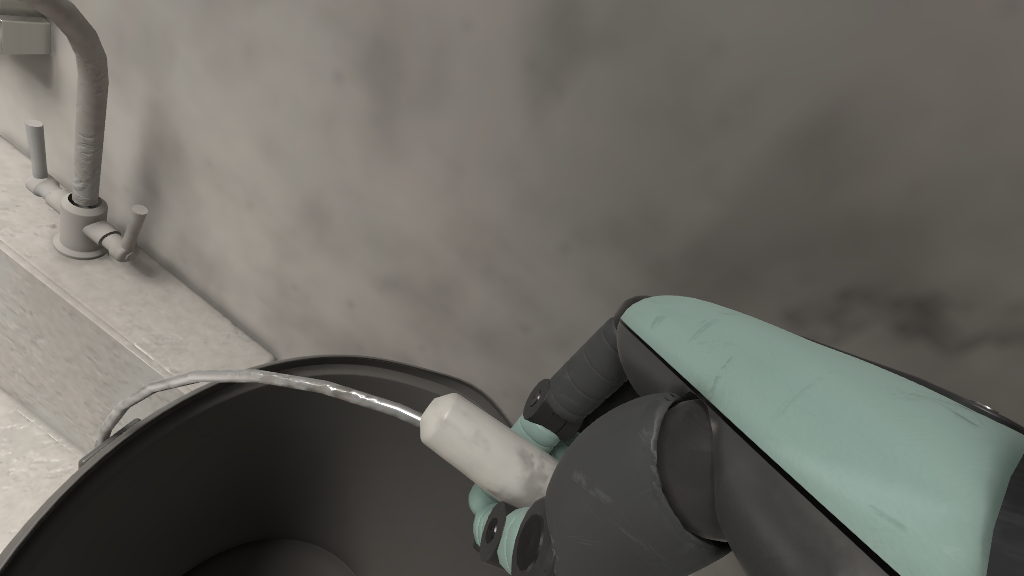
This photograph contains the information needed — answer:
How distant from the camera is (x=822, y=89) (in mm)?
310

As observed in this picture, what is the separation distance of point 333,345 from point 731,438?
60.4 cm

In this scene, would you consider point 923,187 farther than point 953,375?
No

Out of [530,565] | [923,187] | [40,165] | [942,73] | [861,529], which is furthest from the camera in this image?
[40,165]

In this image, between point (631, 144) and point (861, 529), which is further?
point (631, 144)

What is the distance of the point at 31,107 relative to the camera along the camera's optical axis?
0.57 meters

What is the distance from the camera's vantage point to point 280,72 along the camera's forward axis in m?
0.44

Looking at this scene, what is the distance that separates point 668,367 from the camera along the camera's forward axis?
3.37 inches

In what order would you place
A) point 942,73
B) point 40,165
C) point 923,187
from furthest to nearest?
point 40,165
point 923,187
point 942,73

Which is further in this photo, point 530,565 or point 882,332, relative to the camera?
point 882,332

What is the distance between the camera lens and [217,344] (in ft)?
1.97

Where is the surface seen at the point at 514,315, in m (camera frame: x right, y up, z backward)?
(0.003, -0.030, -0.481)

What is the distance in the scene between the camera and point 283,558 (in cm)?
40.7

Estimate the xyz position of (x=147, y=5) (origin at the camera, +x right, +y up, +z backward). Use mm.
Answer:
(-375, 290, -449)

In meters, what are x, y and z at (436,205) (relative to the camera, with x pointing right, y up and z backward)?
(-0.078, 0.085, -0.449)

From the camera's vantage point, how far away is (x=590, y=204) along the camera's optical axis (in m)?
0.40

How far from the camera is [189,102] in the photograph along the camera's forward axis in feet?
1.60

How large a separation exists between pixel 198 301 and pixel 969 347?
0.86 m

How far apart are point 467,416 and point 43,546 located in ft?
0.59

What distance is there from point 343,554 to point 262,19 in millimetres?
522

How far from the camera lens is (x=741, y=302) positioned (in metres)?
0.40

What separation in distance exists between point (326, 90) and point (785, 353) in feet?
1.55

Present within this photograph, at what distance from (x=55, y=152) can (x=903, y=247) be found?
38.32 inches
